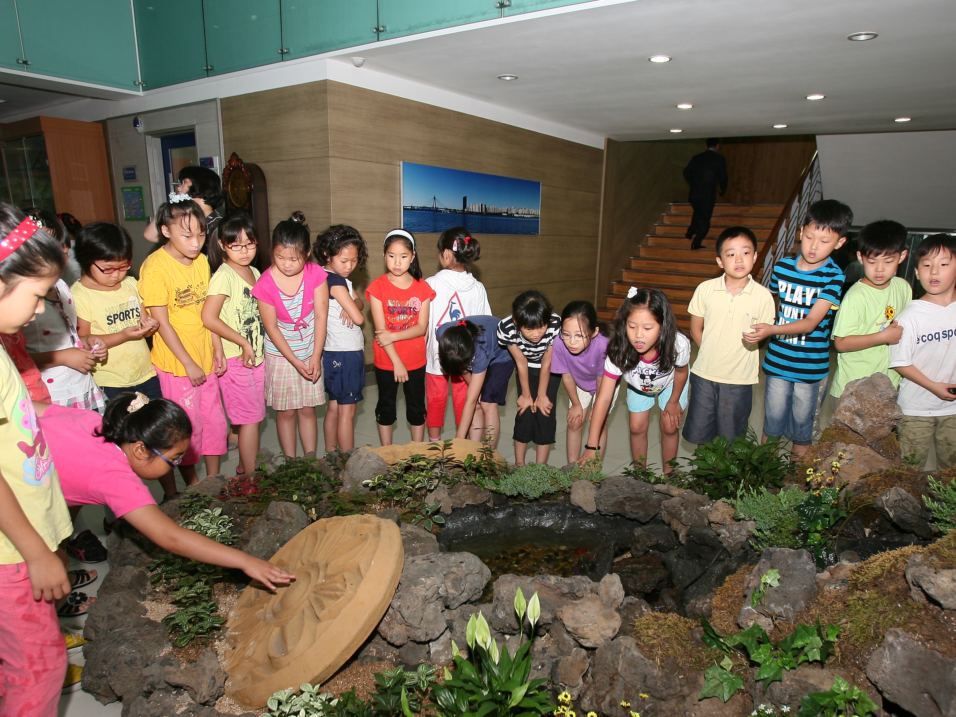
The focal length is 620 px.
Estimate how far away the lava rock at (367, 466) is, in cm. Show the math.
Edges: (341, 491), (385, 462)
Real span: about 28.8 cm
Span in the image = sqrt((385 - 341)^2 + (491 - 462)^2) = 53 px
Depth = focal length * real span / span in the image = 620 * 28.8 / 53 = 336.9 cm
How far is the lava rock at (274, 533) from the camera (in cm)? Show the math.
Edges: (245, 552), (298, 505)
Real span: about 32.8 cm
Span in the image = sqrt((298 - 245)^2 + (552 - 505)^2) = 71 px
Depth = focal length * real span / span in the image = 620 * 32.8 / 71 = 286.4 cm
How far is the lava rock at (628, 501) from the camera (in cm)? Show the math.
Edges: (596, 491), (661, 505)
Real span: about 33.9 cm
Span in the image = sqrt((661 - 596)^2 + (505 - 491)^2) = 66 px
Depth = focal length * real span / span in the image = 620 * 33.9 / 66 = 318.5 cm
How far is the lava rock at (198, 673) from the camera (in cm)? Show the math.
Edges: (166, 682), (218, 659)
Real span: about 20.2 cm
Span in the image = sqrt((218 - 166)^2 + (682 - 659)^2) = 57 px
Depth = focal length * real span / span in the image = 620 * 20.2 / 57 = 219.7 cm
